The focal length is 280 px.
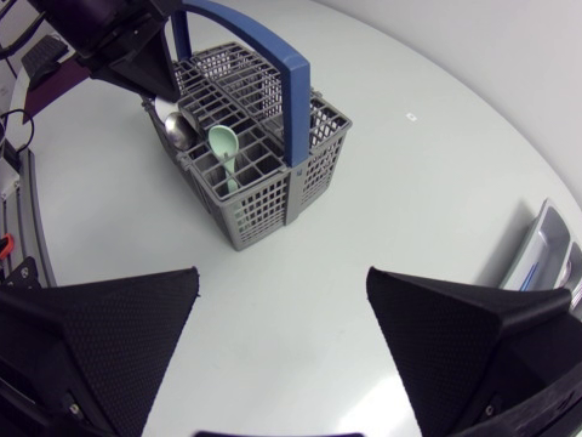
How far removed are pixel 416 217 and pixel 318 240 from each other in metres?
0.140

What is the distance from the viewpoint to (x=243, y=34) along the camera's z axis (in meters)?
0.157

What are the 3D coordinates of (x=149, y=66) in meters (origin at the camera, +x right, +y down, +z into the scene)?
(-0.118, -0.125, 0.182)

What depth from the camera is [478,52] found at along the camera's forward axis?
44.2 centimetres

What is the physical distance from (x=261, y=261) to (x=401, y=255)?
17.0 cm

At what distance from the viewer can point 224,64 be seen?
0.956 ft

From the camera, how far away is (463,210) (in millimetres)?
354

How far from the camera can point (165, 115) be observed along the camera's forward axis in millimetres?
222

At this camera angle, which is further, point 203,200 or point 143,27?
point 203,200

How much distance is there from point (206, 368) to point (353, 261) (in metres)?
0.203

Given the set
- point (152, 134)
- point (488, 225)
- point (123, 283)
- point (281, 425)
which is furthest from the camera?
point (152, 134)

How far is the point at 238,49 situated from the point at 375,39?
17.63 inches

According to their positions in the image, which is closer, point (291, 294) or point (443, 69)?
point (291, 294)

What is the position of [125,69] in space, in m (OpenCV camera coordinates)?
(-0.128, -0.113, 0.162)

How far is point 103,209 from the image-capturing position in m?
0.324

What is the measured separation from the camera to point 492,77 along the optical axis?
452 mm

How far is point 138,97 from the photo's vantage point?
0.429 meters

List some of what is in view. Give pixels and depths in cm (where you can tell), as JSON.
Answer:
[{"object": "thin silver spoon", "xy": [170, 126], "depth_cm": 22.0}, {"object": "grey cutlery basket", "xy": [274, 200], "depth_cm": 25.6}, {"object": "blue handle", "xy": [274, 61], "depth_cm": 15.1}, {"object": "pale green spoon", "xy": [227, 151], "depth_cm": 22.7}, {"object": "white drawer organizer", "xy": [552, 260]}]
